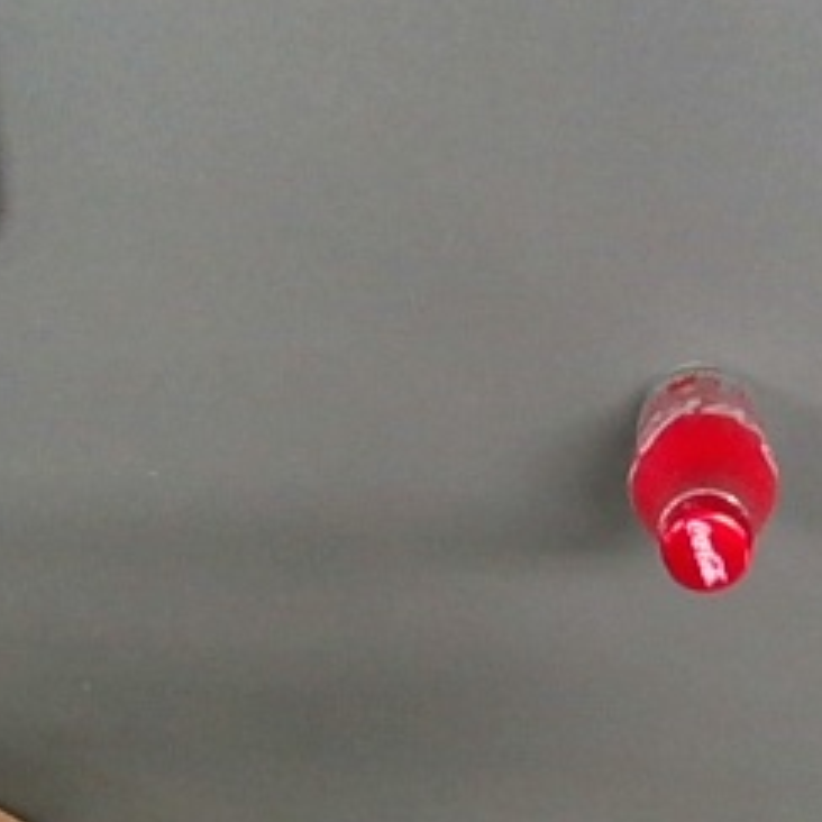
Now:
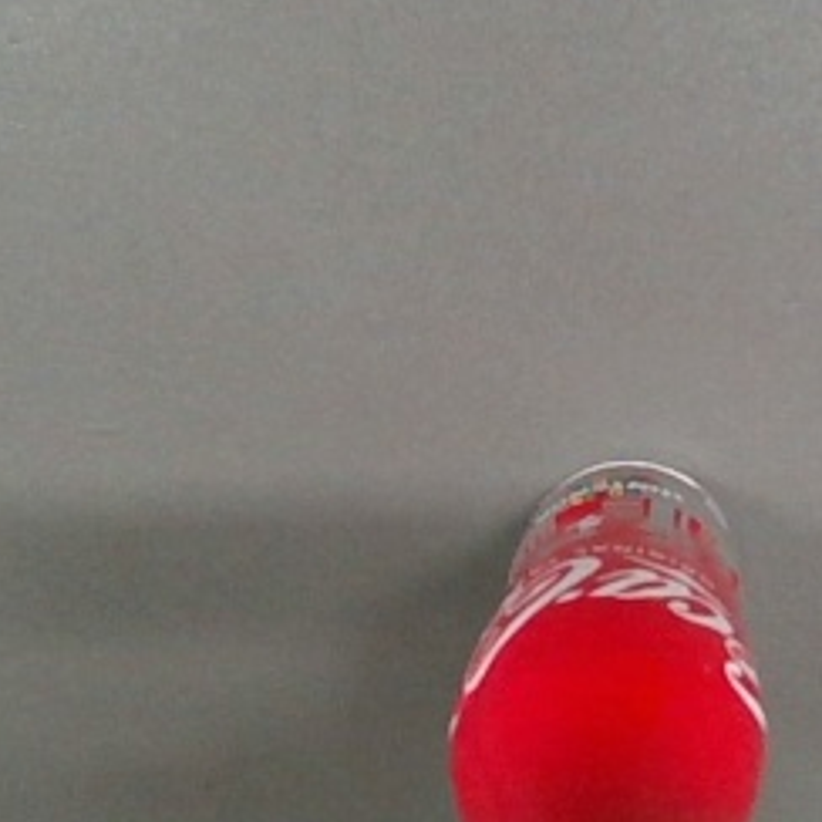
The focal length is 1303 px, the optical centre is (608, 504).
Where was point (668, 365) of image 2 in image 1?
[724, 310]
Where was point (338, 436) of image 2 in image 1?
[536, 340]
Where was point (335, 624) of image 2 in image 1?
[525, 448]
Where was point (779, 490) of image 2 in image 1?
[781, 383]
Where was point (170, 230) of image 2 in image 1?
[451, 220]
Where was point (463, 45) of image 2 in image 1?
[622, 128]
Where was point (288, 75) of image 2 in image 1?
[524, 139]
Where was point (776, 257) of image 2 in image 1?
[787, 253]
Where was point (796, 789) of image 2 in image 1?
[781, 558]
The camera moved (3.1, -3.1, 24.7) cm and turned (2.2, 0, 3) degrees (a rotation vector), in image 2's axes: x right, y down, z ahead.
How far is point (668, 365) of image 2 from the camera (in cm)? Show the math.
Same point in image 1: (724, 310)
Lens distortion: small
Without the rotation = (724, 310) rotated by (-2.2, 0, -3) degrees = (714, 355)
Parallax in x = 714 - 668 = 46 px
Pixels from centre = 714 - 608 = 106 px
Depth = (focal length · move right - pixels from centre · move ahead) / parallax = (1303 · 3.1 - 106 · 24.7) / 46 = (4039.3 - 2618.2) / 46 = 1421.1 / 46 = 30.9 cm
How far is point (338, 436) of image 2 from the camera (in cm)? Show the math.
Same point in image 1: (536, 340)
Lens distortion: small
Without the rotation = (536, 340) rotated by (-2.2, 0, -3) degrees = (529, 395)
Parallax in x = 529 - 338 = 191 px
Pixels from centre = 529 - 608 = -79 px
Depth = (focal length · move right - pixels from centre · move ahead) / parallax = (1303 · 3.1 - (-79) · 24.7) / 191 = (4039.3 - (-1951.3)) / 191 = 5990.6 / 191 = 31.4 cm
